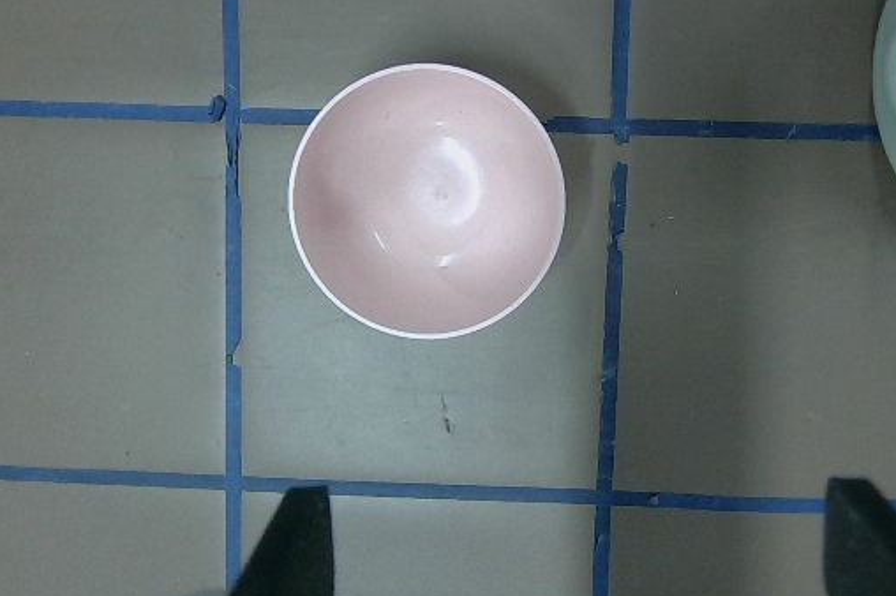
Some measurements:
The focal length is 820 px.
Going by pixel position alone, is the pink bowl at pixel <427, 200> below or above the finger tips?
above

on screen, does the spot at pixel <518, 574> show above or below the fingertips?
below

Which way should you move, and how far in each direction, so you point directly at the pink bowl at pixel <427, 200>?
6.3 centimeters left, 2.9 centimeters up

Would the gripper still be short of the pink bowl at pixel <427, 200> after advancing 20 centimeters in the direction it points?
yes

